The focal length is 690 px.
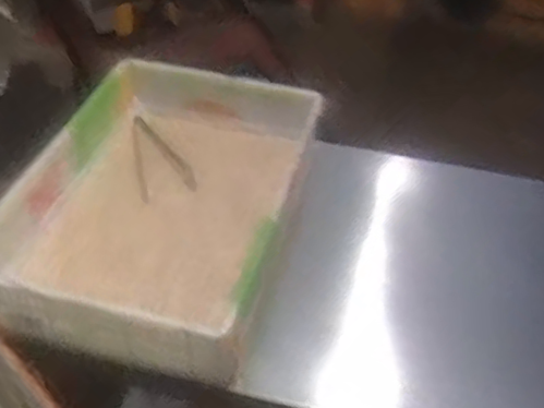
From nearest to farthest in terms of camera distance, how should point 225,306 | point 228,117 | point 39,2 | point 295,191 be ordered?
point 225,306
point 295,191
point 228,117
point 39,2

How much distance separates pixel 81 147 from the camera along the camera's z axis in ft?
4.22

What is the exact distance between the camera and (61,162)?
1210 mm

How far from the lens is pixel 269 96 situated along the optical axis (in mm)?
1354

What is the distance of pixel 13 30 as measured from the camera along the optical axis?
2.04 metres

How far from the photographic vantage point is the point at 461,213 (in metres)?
1.36

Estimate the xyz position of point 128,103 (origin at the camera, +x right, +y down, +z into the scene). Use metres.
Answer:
(-0.301, -0.211, 1.439)

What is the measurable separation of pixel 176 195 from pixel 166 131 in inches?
8.42

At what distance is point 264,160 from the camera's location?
1.38 metres

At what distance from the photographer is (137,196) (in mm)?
1229

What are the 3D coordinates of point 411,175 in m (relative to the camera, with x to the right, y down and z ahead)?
(0.284, -0.059, 1.393)

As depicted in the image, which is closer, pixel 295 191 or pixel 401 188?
pixel 295 191

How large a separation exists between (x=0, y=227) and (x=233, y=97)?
0.52 m

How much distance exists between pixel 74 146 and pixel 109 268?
0.28 metres

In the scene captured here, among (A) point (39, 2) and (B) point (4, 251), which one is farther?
(A) point (39, 2)

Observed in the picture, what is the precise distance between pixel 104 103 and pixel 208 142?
21.5 centimetres

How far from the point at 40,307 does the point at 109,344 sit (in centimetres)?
11.0

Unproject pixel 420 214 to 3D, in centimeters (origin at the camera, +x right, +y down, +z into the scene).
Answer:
(29.6, 2.1, 136.6)

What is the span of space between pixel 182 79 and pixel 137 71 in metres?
0.09

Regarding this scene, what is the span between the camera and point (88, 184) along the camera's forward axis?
1229 millimetres

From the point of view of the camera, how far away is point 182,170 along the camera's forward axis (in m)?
1.30

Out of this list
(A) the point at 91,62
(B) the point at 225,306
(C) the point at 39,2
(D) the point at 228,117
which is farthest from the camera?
(A) the point at 91,62

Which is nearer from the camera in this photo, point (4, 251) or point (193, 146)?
point (4, 251)
